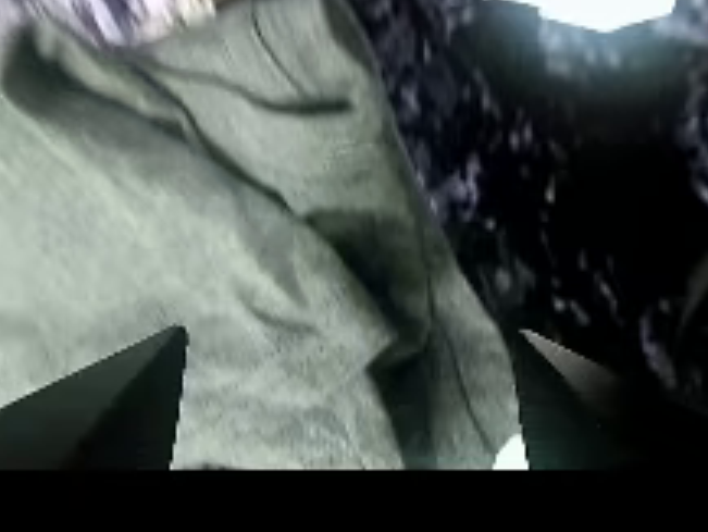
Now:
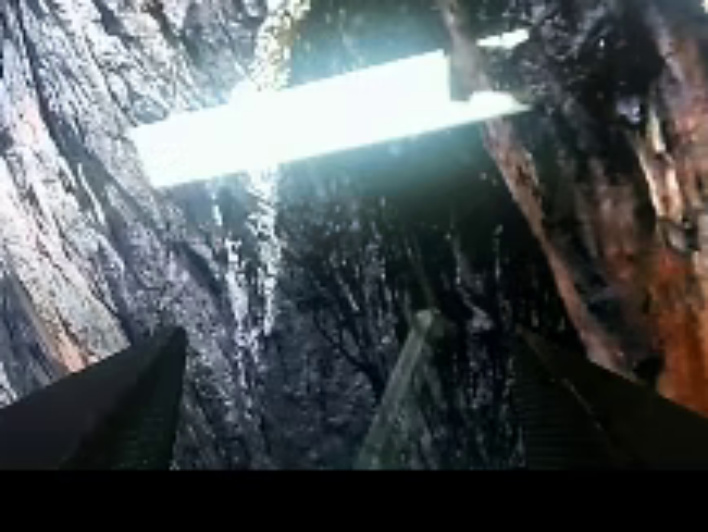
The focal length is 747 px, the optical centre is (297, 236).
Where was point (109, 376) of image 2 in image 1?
on the gripper
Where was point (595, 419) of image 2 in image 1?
on the gripper
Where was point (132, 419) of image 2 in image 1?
on the gripper
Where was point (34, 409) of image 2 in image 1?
on the gripper
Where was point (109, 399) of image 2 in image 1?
on the gripper
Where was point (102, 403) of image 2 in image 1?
on the gripper
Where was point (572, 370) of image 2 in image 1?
on the gripper
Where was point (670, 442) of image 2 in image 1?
on the gripper
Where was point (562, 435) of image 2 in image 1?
on the gripper
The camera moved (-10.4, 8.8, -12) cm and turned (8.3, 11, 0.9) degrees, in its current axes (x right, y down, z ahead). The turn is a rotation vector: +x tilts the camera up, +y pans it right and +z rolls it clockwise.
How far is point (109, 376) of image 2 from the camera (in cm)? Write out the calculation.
Match in image 1: it moves with the camera, so can't triangulate
Depth: about 13.3 cm
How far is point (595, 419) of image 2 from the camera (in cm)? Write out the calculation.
Match in image 1: it moves with the camera, so can't triangulate
Depth: about 12.1 cm
